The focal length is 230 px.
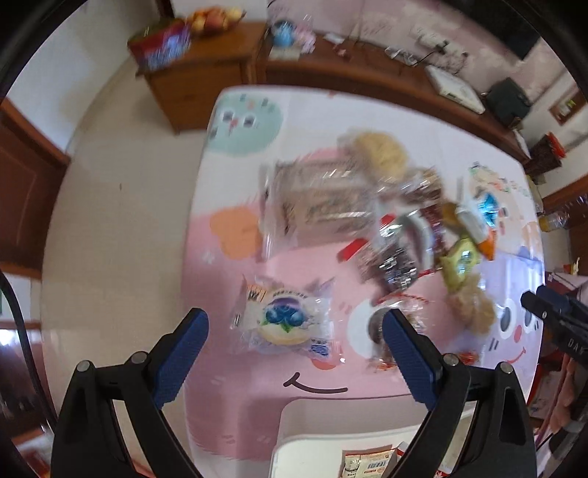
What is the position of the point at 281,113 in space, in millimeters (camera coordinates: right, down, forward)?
(-15, -181, 262)

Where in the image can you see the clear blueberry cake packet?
(285, 320)

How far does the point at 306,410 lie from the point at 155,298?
0.882m

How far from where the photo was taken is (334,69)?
68.4 centimetres

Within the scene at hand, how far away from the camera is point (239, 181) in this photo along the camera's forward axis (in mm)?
239

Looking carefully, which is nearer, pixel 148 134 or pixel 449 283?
pixel 449 283

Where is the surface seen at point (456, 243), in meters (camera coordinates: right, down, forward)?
(0.209, -0.008, 0.233)

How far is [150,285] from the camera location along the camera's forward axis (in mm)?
825

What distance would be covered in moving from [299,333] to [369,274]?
9.8 cm

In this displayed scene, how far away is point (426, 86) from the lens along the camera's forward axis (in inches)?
27.88

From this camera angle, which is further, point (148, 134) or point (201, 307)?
point (148, 134)

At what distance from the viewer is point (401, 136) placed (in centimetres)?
26.6

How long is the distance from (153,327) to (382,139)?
1008mm

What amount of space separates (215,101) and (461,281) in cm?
101.6

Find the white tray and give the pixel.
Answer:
(331, 452)

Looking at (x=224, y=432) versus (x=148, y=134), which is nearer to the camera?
(x=224, y=432)

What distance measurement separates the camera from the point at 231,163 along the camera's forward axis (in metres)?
0.243

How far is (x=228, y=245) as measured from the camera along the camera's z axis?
0.225 meters

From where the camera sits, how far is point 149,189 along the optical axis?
2.982 ft

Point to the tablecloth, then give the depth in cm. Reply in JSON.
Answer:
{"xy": [228, 386], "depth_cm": 19.6}
